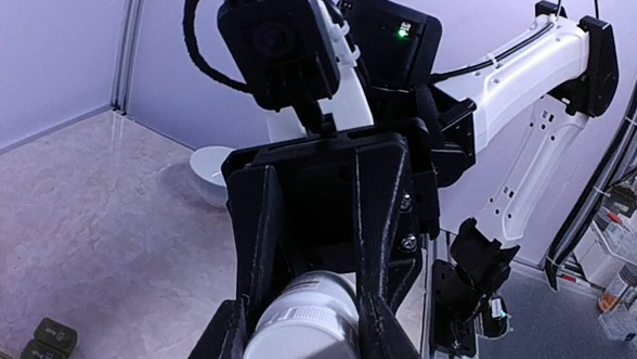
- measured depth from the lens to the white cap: 7.6 centimetres.
